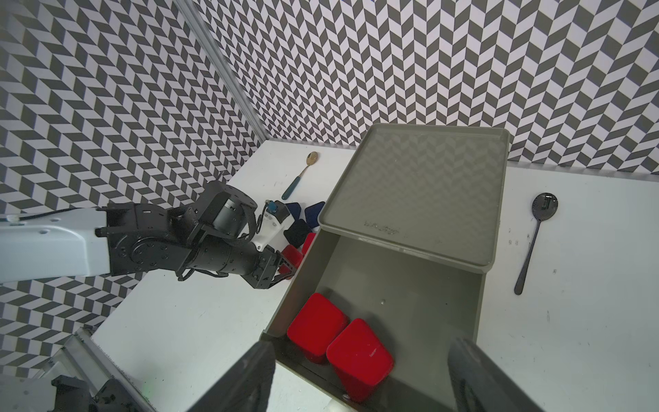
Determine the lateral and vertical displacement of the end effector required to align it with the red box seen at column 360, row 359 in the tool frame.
Right: 0.3 in, down: 5.4 in
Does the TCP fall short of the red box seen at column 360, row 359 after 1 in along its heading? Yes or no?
Yes
